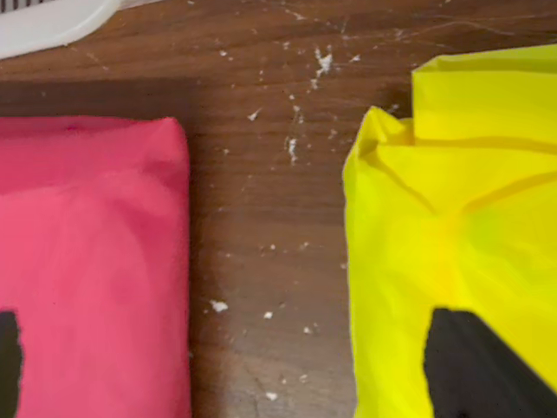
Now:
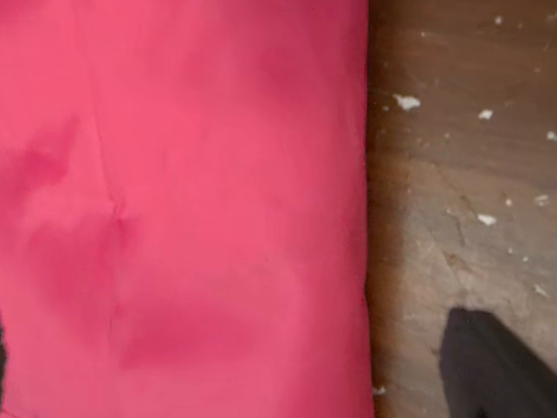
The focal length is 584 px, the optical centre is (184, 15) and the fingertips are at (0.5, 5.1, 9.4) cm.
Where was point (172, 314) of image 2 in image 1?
out of view
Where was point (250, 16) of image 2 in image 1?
[106, 249]
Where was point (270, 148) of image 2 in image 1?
[116, 351]
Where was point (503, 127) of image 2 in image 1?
[279, 324]
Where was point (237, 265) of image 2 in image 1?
out of view
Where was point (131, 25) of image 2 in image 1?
[16, 253]
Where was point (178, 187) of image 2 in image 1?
[46, 386]
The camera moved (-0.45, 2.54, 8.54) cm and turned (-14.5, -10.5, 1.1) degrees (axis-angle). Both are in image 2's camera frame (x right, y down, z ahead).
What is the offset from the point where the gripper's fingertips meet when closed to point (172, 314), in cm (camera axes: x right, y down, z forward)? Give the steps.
Same point in image 1: out of view, so can't triangulate
Depth by eye ≈ 18.7 cm
Right of the camera ≈ -0.4 cm
Down from the camera ≈ 8.9 cm
Offset = (right, down, depth) − fingertips = (-0.4, 8.9, 18.7) − (0.5, 5.1, 9.4) = (-0.9, 3.8, 9.3) cm
If I closed now, would that point be between the fingertips? no
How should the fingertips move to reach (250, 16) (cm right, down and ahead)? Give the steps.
Same point in image 1: (106, 249)
Lens distortion: small, but non-square pixels can throw off triangulation
Depth by eye ≈ 16.7 cm
Right of the camera = (x − centre x) × depth ÷ focal length = (250 − 184) × 16.7 ÷ 584 = 1.9 cm
Down from the camera = (y − centre y) × depth ÷ focal length = (16 − 15) × 16.7 ÷ 584 = 0.0 cm
Offset = (right, down, depth) − fingertips = (1.9, 0.0, 16.7) − (0.5, 5.1, 9.4) = (1.4, -5.1, 7.3) cm
If I closed now, would that point be between the fingertips? no
